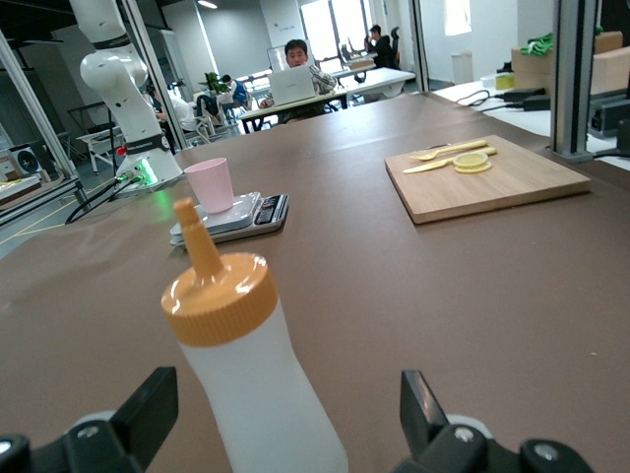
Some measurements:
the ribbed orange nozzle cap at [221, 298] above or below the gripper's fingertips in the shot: above
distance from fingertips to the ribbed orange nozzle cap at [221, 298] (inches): 1.8
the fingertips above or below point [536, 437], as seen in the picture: above
